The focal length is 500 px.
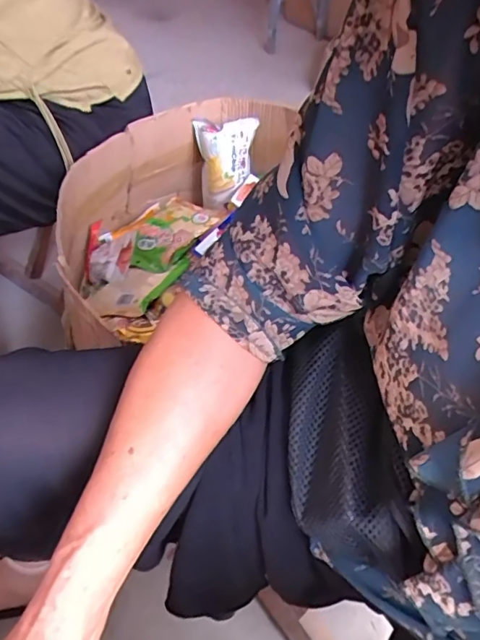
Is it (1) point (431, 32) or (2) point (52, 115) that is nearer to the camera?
(1) point (431, 32)

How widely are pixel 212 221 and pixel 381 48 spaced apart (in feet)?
1.80

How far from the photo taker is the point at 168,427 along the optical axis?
0.30 meters

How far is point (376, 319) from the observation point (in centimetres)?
33.8

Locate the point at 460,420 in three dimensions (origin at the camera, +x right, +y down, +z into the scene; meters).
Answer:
(0.112, 0.051, 0.254)

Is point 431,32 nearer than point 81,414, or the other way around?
point 431,32

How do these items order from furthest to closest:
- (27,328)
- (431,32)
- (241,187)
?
(27,328)
(241,187)
(431,32)

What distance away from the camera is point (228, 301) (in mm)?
322

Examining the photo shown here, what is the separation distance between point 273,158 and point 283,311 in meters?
0.60

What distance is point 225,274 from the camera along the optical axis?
32.3 centimetres

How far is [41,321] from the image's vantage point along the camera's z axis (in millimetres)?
1090

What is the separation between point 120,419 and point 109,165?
1.699 feet

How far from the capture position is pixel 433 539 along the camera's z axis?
262 mm

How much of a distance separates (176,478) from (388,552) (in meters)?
0.14

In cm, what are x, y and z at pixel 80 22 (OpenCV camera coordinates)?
(-21.6, -40.3, 67.9)

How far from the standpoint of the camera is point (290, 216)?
286 mm

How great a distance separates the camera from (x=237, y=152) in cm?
83.9

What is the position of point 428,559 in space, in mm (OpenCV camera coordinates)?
(110, 139, 291)

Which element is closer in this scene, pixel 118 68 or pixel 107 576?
pixel 107 576

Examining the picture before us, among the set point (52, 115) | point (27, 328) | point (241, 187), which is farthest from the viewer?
point (27, 328)

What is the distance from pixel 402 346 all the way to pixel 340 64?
151 millimetres

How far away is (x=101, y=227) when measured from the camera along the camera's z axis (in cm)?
79.3

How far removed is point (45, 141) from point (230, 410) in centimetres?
51.9
